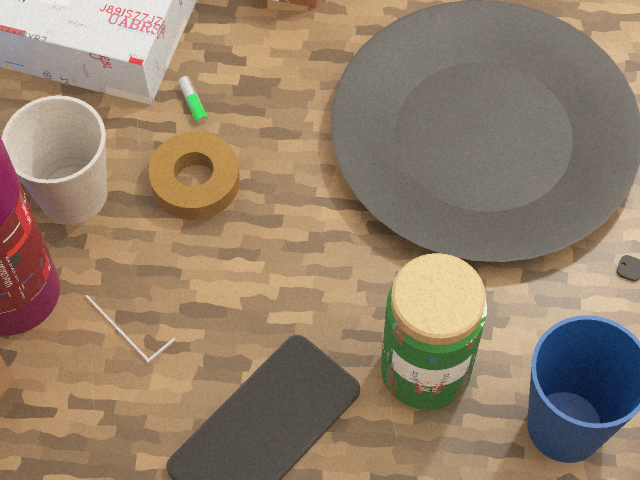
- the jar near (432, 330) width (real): 6.4cm
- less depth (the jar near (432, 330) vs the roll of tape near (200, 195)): the jar
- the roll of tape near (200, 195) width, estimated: 7.1cm
